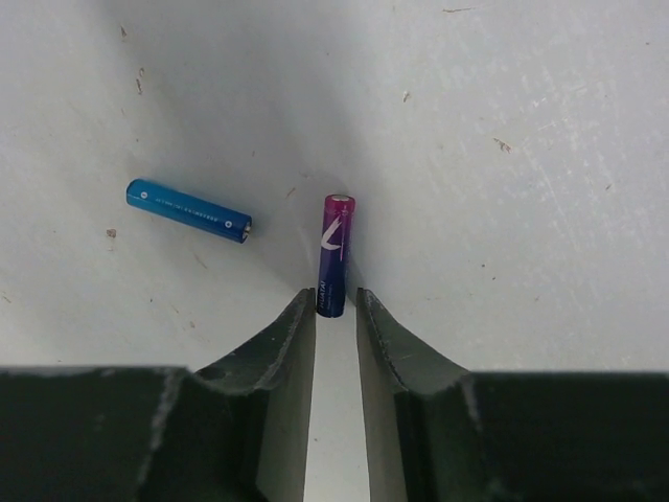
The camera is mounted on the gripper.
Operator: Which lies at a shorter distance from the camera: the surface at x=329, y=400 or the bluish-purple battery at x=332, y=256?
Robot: For the surface at x=329, y=400 versus the bluish-purple battery at x=332, y=256, closer to the camera is the bluish-purple battery at x=332, y=256.
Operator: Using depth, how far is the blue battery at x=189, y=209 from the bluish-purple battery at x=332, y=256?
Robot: Measured point to point, the blue battery at x=189, y=209 and the bluish-purple battery at x=332, y=256 are 2.0 in apart.
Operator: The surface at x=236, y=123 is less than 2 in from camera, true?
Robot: no
